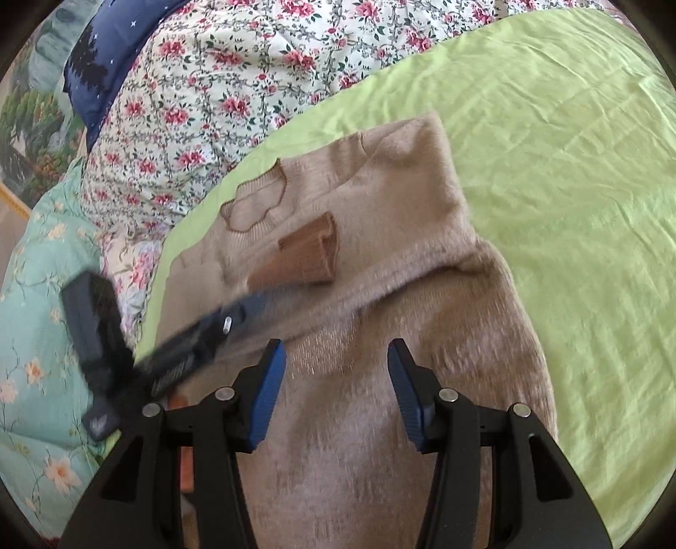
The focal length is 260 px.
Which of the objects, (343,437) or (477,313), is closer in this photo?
(477,313)

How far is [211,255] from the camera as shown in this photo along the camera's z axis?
14.61 inches

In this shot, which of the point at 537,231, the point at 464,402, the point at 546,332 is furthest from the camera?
the point at 537,231

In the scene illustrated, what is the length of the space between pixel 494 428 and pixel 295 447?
154 millimetres

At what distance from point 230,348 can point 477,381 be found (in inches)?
9.09

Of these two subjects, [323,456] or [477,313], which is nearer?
[477,313]

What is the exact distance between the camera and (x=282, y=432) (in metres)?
0.177

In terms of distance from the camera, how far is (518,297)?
0.109m

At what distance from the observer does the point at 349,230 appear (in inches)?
8.89

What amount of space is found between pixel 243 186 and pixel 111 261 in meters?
0.511

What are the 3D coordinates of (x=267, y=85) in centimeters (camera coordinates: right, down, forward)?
(-11.5, -32.9, 34.0)

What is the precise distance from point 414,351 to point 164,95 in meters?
0.541

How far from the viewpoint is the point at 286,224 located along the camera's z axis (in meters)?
0.283

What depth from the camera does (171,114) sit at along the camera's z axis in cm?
33.4

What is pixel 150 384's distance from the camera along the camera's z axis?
0.376ft

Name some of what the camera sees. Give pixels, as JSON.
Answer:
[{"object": "green sheet", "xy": [571, 178]}]

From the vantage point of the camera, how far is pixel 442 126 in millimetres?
207

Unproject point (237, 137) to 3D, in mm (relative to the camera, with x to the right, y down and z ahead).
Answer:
(-187, -270, 418)
